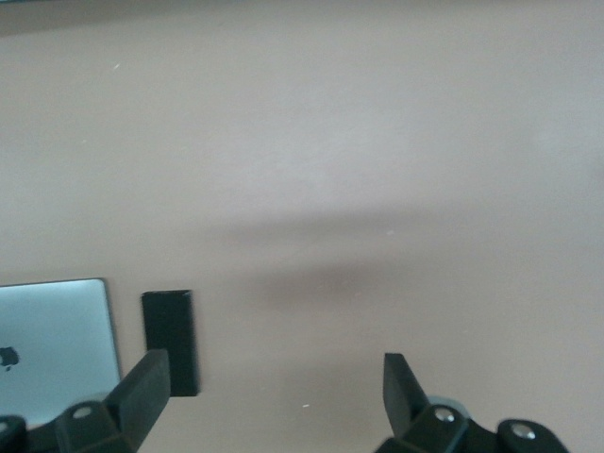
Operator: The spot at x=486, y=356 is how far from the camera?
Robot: 52.7 centimeters
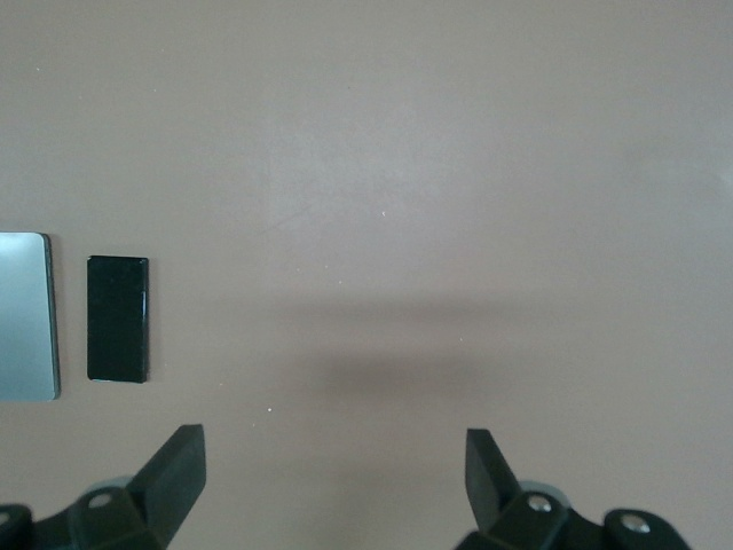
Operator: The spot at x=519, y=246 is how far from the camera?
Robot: 53.7 centimeters
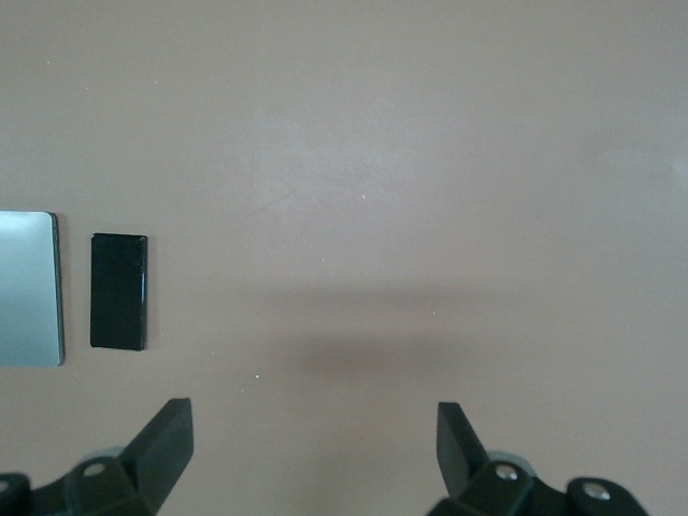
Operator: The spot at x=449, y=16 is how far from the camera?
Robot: 52.4 centimeters
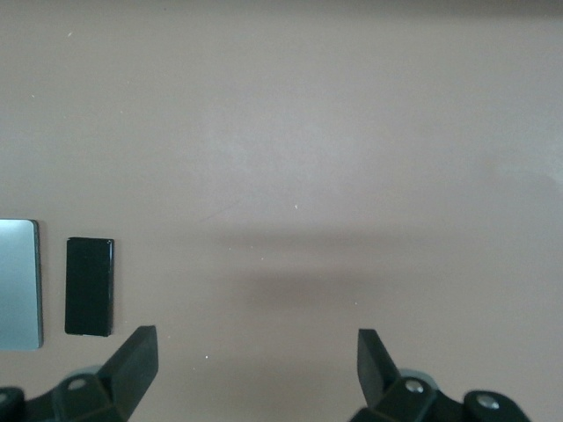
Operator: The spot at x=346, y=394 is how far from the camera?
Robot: 55.5 centimeters
